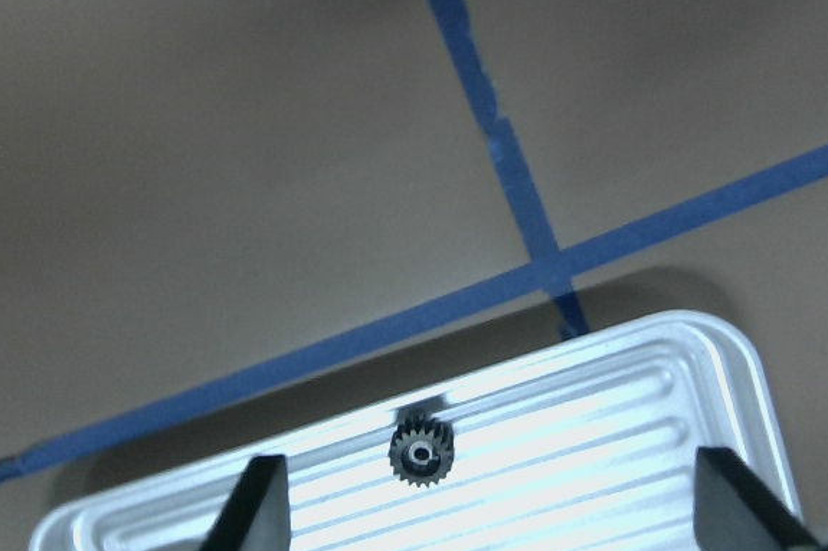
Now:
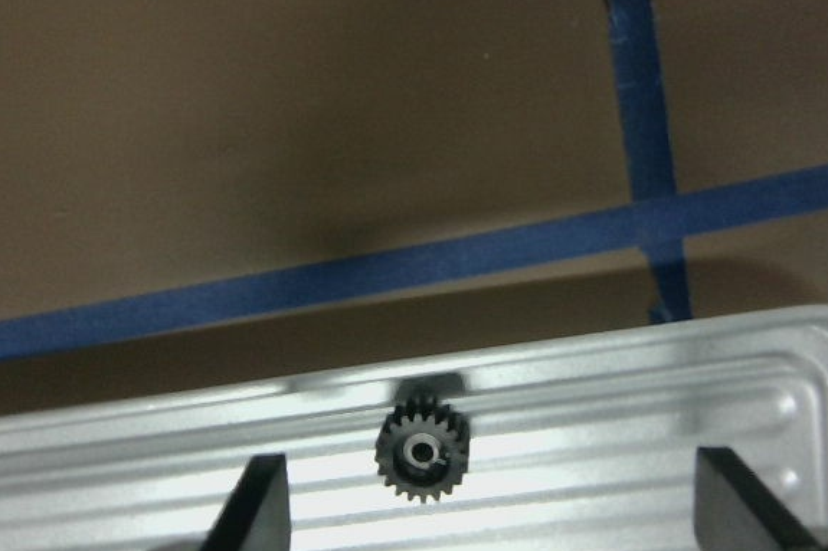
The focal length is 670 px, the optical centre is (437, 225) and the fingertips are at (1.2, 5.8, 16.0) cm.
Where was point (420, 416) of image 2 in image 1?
[414, 431]
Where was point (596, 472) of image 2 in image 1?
[546, 445]
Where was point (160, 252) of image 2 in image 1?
[216, 351]
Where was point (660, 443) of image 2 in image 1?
[586, 417]
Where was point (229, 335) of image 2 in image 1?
[274, 398]
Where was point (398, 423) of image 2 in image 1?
[400, 438]
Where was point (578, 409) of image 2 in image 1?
[524, 404]
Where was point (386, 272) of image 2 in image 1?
[373, 337]
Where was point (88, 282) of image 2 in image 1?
[171, 380]
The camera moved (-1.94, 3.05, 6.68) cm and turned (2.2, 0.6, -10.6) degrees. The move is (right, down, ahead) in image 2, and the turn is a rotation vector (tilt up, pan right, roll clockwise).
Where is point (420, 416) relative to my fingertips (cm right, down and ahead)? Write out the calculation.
Same point in image 1: (414, 431)
Lens distortion: small
Without the rotation = (414, 431) rotated by (-2.2, -0.6, 10.6) degrees = (366, 451)
Disparity in x = 366 - 420 = -54 px
Pixels from centre = 366 - 437 = -71 px
Depth = (focal length * move right - pixels from centre * move ahead) / disparity = (670 * (-1.94) - (-71) * 6.68) / (-54) = (-1299.8 - (-474.28)) / (-54) = -825.52 / (-54) = 15.3 cm
Right of the camera = (x - centre x) * depth / focal length = (420 - 437) * 15.3 / 670 = -0.4 cm
Down from the camera = (y - centre y) * depth / focal length = (416 - 225) * 15.3 / 670 = 4.4 cm
From the fingertips = (right, down, depth) - fingertips = (-0.4, 4.4, 15.3) - (1.2, 5.8, 16.0) = (-1.6, -1.4, -0.7) cm
Between the fingers? maybe
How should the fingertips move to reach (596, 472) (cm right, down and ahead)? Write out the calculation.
Same point in image 1: (546, 445)
Lens distortion: small
Without the rotation = (546, 445) rotated by (-2.2, -0.6, 10.6) degrees = (495, 489)
Disparity in x = 495 - 596 = -101 px
Pixels from centre = 495 - 437 = 58 px
Depth = (focal length * move right - pixels from centre * move ahead) / disparity = (670 * (-1.94) - 58 * 6.68) / (-101) = (-1299.8 - 387.44) / (-101) = -1687.24 / (-101) = 16.7 cm
Right of the camera = (x - centre x) * depth / focal length = (596 - 437) * 16.7 / 670 = 4.0 cm
Down from the camera = (y - centre y) * depth / focal length = (472 - 225) * 16.7 / 670 = 6.2 cm
From the fingertips = (right, down, depth) - fingertips = (4.0, 6.2, 16.7) - (1.2, 5.8, 16.0) = (2.8, 0.4, 0.7) cm
Between the fingers? maybe
